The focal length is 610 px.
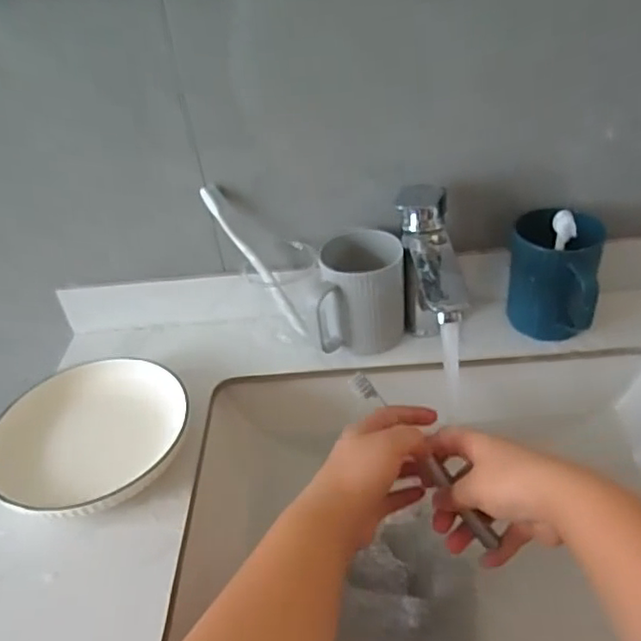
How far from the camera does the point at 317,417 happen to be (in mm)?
673

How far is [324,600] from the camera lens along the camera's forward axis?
38.7 cm

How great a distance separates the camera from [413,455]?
1.652 feet

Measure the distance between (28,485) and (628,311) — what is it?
634 mm

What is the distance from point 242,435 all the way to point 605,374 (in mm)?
404

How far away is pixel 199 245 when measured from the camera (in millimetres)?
654

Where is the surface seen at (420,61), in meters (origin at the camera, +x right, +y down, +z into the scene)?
(0.108, -0.278, 0.656)

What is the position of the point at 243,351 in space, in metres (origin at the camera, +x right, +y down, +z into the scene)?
(-0.082, 0.034, 0.652)

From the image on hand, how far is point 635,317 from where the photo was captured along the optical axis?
66.4cm

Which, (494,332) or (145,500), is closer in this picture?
(145,500)

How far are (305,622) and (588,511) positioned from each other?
0.624 ft

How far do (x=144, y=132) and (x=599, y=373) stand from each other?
55.0 cm

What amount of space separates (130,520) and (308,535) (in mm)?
169

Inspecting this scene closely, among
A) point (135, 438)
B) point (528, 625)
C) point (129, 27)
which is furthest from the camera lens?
point (135, 438)

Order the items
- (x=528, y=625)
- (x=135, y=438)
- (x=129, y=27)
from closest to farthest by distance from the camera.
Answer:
(x=528, y=625) → (x=129, y=27) → (x=135, y=438)

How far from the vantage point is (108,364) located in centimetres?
64.0

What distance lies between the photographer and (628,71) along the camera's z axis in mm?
581

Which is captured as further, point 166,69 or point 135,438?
point 135,438

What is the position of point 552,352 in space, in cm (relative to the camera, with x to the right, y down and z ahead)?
(23.1, 3.2, 60.8)

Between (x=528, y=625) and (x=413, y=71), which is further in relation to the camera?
(x=413, y=71)

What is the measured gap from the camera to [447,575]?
533mm

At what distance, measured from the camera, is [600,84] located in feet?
1.948

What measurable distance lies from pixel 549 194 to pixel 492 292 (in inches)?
4.66
